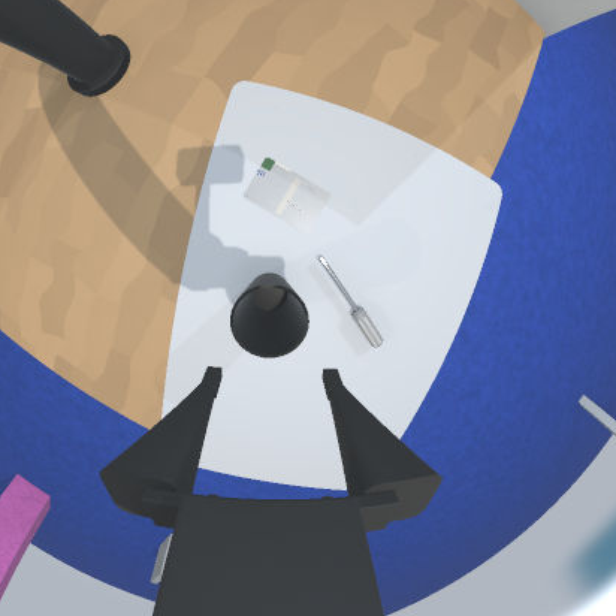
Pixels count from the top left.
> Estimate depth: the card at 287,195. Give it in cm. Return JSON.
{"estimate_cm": 32.0}
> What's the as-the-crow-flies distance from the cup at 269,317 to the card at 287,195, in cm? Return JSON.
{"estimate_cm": 14.2}
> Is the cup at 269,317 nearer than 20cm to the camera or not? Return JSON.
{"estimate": false}
